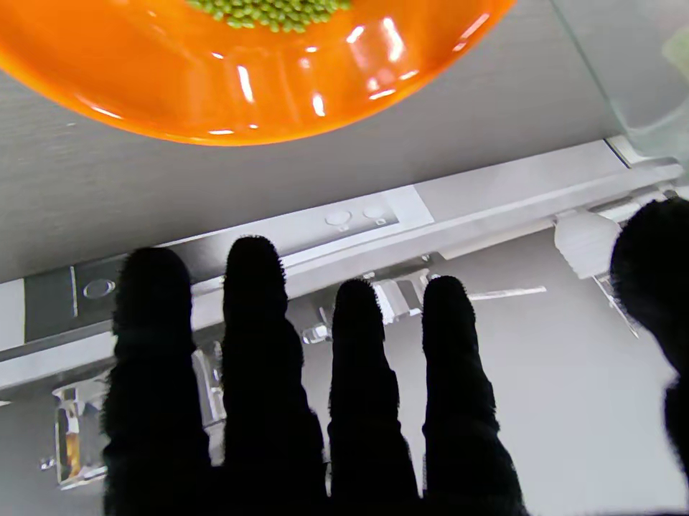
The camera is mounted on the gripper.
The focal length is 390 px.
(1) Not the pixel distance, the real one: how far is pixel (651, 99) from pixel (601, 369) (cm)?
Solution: 35.9 centimeters
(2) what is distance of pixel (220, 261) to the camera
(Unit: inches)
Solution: 15.4 inches
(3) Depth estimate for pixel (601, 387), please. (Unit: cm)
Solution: 40.9 centimeters
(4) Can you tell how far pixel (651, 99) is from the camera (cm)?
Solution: 15.0 centimeters
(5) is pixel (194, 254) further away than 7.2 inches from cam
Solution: Yes
